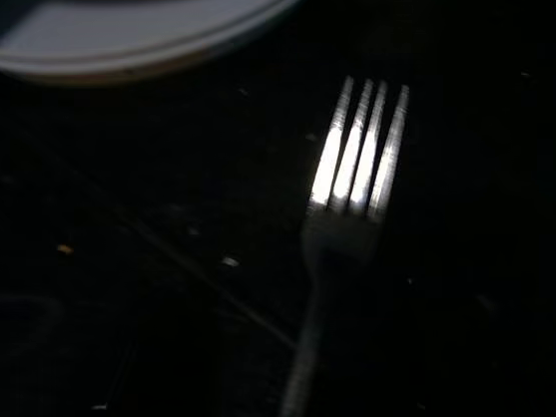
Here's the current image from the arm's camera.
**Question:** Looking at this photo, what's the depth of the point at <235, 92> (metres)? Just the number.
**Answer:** 0.175

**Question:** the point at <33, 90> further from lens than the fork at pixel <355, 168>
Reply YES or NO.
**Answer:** YES

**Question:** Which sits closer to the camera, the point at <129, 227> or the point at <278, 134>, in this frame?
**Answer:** point at <129, 227>

